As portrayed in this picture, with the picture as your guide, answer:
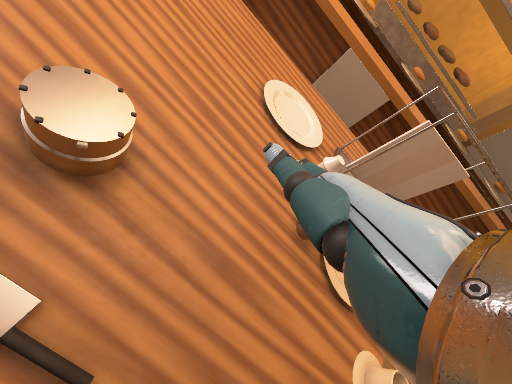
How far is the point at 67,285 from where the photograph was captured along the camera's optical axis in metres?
0.307

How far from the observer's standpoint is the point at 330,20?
127.5 cm

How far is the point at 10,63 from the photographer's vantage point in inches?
14.76

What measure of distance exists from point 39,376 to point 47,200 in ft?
0.730

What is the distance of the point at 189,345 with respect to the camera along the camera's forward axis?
1.193 ft

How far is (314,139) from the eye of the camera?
0.895 meters

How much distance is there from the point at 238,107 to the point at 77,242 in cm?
54.9

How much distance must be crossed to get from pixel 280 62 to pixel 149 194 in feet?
3.035

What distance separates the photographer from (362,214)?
0.074 meters

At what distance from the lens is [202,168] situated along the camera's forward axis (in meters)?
0.525

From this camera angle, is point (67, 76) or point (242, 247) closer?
point (67, 76)

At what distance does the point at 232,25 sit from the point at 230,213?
2.707 ft

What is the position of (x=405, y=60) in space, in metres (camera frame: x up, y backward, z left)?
(1.318, -2.233, -1.498)

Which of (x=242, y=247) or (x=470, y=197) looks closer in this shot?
(x=242, y=247)

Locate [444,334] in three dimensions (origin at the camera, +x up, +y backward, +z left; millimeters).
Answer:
(-25, -40, -33)

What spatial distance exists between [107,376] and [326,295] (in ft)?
1.616

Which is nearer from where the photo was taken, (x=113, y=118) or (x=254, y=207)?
(x=113, y=118)

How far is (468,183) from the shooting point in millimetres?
1624

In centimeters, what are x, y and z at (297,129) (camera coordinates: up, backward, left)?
(24.3, -86.7, -16.2)

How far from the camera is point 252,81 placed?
2.695 feet

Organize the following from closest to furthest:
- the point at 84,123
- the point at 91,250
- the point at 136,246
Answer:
the point at 84,123 → the point at 91,250 → the point at 136,246

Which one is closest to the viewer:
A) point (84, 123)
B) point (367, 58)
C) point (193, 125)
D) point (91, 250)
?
point (84, 123)

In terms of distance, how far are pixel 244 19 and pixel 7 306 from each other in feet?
3.917
